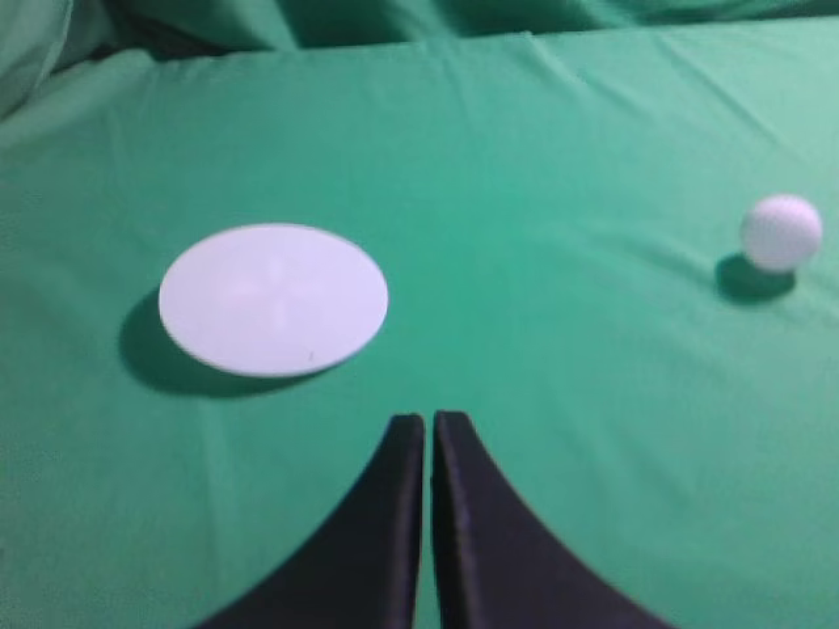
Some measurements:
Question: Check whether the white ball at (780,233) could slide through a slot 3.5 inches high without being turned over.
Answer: Yes.

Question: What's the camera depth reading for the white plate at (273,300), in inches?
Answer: It's roughly 14 inches from the lens.

